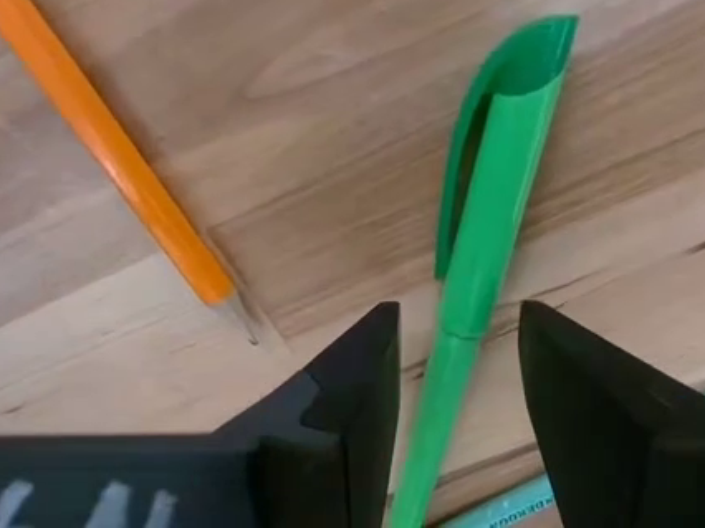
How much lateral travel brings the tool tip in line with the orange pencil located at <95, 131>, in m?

Left 0.069 m.

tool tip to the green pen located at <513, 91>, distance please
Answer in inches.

Around 1.8 in.

